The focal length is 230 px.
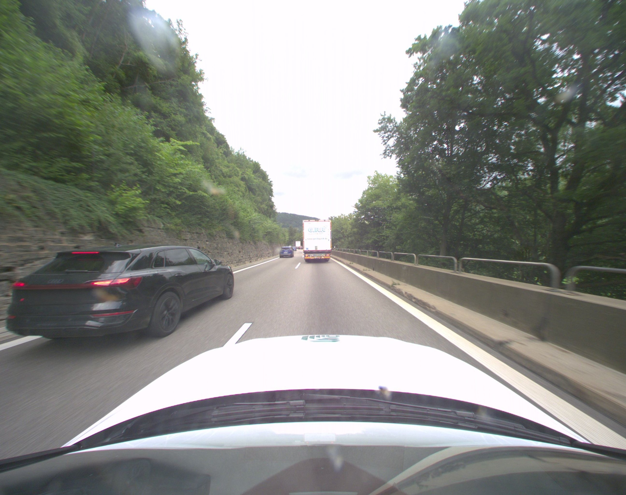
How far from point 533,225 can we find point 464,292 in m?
17.9

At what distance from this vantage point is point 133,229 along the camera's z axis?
832 centimetres

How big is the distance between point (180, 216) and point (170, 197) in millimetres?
1057

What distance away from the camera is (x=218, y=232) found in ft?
53.0

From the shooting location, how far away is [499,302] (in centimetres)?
421

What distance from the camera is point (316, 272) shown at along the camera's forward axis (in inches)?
564

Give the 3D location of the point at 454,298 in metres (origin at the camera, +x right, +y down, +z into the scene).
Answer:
(3.31, 1.24, 5.65)

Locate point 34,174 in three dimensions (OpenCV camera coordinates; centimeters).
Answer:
(-718, -180, 595)

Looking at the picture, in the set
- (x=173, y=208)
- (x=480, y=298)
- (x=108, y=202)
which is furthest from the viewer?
(x=173, y=208)

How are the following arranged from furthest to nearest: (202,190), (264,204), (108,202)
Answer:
(264,204)
(202,190)
(108,202)

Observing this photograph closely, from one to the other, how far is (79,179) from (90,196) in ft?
2.01

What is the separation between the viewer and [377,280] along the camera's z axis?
32.9ft

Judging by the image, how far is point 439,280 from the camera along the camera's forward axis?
6.41 meters

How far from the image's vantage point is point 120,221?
25.6ft

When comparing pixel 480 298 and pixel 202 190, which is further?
pixel 202 190

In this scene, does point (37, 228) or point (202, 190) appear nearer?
point (37, 228)

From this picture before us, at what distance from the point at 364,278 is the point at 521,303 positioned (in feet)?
24.2

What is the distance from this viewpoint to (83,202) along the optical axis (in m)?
6.64

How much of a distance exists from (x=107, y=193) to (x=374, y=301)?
956 centimetres

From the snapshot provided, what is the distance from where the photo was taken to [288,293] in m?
7.79

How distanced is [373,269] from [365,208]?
64.3 feet

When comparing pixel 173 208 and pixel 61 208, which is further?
pixel 173 208

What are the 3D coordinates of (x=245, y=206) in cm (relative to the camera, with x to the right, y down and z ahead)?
(-827, -444, 2673)
